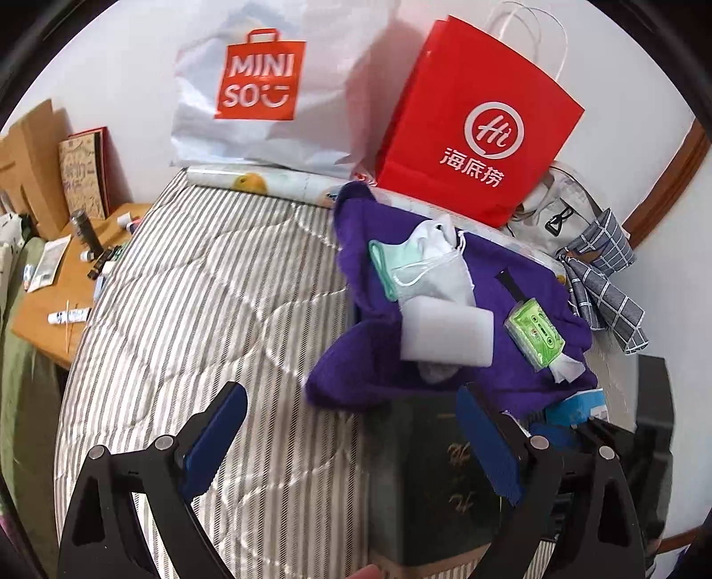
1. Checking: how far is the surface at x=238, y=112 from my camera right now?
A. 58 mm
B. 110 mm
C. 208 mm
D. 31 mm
C. 208 mm
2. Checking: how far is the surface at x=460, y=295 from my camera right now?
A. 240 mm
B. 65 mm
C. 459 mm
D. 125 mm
A. 240 mm
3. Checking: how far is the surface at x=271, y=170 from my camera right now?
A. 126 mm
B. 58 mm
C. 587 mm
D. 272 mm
D. 272 mm
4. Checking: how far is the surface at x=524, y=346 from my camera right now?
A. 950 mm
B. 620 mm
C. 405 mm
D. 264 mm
D. 264 mm
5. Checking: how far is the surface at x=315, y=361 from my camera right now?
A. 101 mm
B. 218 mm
B. 218 mm
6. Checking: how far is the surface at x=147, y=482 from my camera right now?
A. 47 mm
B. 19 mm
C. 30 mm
A. 47 mm
